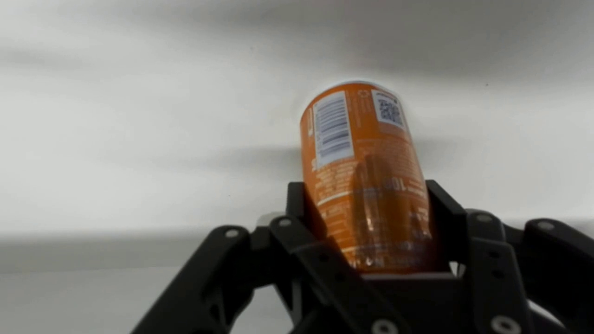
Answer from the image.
<question>Along the optical axis, what's the offset from the surface at <317, 197> to the surface at <142, 163>?
a) 0.046m
b) 0.068m</question>
<answer>b) 0.068m</answer>
<question>What's the range from the camera to the surface at <489, 118>?
a) 0.299m
b) 0.132m
c) 0.198m
d) 0.087m</question>
<answer>c) 0.198m</answer>
<question>Check: the surface at <356, 319> nearer than 0.047m to camera?
a) No
b) Yes</question>
<answer>a) No</answer>
<question>the camera and the surface at <237, 132> less than 0.15m apart?
a) Yes
b) No</question>
<answer>b) No</answer>
<question>How far does the surface at <187, 26> lie from the point of view of this shot?
a) 0.310m
b) 0.144m</question>
<answer>b) 0.144m</answer>
<question>Quick one: depth of the surface at <248, 49>?
a) 0.307m
b) 1.225m
c) 0.154m
d) 0.614m</question>
<answer>c) 0.154m</answer>
